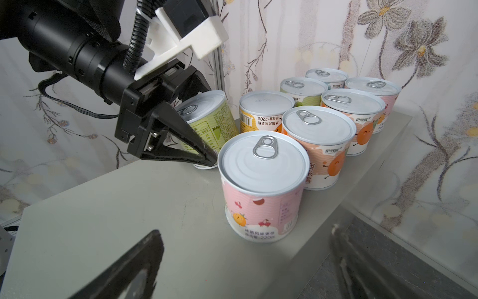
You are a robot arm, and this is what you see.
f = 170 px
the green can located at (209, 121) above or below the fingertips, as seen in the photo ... above
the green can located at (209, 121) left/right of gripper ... left
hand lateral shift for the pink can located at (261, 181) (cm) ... right by 1.3
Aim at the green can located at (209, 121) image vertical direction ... up
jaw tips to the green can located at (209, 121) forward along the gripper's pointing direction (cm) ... 11.0
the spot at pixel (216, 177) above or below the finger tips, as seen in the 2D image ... above
